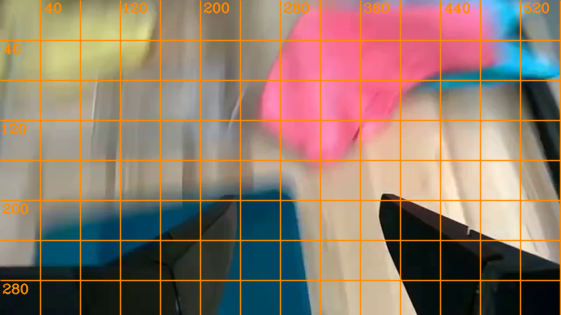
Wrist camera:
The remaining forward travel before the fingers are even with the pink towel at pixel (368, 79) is 24 centimeters.
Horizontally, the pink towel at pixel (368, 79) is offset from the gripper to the right.
